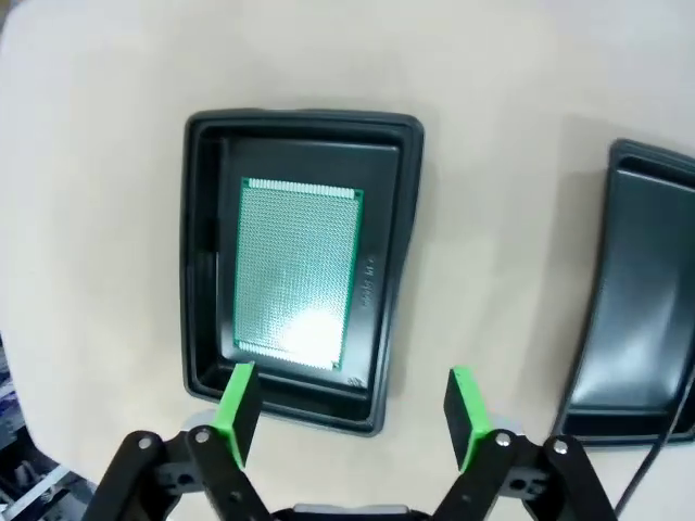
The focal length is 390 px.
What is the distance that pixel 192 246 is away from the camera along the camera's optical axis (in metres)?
0.228

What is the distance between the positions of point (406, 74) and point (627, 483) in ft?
1.178

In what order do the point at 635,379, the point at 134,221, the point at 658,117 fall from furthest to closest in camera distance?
the point at 134,221, the point at 635,379, the point at 658,117

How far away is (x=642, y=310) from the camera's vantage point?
0.204m

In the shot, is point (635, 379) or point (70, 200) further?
point (70, 200)

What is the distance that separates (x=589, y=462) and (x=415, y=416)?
7.07 inches

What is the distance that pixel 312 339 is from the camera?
25.5 cm

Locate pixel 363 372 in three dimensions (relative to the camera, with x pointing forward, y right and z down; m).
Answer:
(0.253, 0.011, 0.068)

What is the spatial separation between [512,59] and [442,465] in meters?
0.279

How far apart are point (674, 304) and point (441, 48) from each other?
0.751 feet

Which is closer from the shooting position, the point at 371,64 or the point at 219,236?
the point at 371,64

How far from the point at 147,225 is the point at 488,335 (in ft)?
0.834

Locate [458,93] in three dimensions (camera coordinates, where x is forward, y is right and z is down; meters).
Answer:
(0.204, 0.065, -0.103)

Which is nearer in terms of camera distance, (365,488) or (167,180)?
(167,180)

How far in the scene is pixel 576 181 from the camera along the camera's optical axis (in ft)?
0.656

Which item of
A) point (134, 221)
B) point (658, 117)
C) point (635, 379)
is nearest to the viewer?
point (658, 117)

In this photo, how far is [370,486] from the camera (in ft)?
0.900

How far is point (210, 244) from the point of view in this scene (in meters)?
0.245

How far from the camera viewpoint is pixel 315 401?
248 mm

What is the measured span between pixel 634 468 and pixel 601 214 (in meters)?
0.216

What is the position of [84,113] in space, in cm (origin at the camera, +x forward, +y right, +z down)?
(26.0, -22.7, -13.6)

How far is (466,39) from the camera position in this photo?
0.195m

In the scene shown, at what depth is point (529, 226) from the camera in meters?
0.212
